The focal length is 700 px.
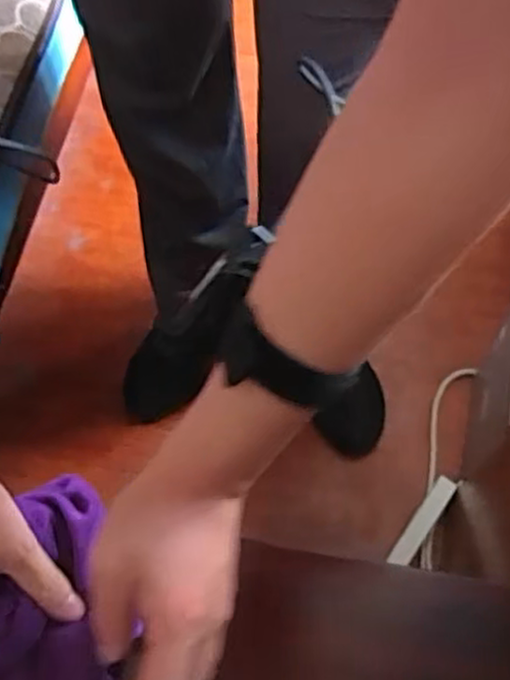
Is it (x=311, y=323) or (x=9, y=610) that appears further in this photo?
(x=9, y=610)

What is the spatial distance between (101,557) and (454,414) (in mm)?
753

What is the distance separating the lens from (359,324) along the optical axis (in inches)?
12.16

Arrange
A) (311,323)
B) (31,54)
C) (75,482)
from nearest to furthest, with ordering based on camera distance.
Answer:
(311,323)
(75,482)
(31,54)

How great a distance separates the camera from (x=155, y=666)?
0.33 m

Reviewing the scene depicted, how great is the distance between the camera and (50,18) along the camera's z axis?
0.81 metres

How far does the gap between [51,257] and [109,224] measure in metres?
0.11

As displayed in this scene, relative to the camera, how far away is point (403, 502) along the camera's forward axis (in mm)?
932

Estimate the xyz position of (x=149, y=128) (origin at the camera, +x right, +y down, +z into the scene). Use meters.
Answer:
(-0.106, -0.209, 0.770)

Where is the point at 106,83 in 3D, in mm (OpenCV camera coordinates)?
(-146, -248, 759)

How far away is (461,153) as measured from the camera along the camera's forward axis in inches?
10.56

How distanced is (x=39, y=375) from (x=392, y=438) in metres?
0.53

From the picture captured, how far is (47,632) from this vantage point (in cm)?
40.6

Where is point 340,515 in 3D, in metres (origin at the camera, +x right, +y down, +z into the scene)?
(0.118, 0.245, 0.933)

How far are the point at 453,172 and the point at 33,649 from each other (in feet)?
1.13

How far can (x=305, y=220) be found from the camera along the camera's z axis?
0.32 metres

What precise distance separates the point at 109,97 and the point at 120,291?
0.45m

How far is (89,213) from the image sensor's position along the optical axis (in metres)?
1.16

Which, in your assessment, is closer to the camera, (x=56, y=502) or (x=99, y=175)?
(x=56, y=502)

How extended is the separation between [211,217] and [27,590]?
0.55 meters

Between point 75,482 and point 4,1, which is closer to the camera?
point 75,482

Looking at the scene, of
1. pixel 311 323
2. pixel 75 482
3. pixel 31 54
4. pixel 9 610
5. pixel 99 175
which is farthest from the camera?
pixel 99 175

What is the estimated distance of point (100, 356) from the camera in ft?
3.76
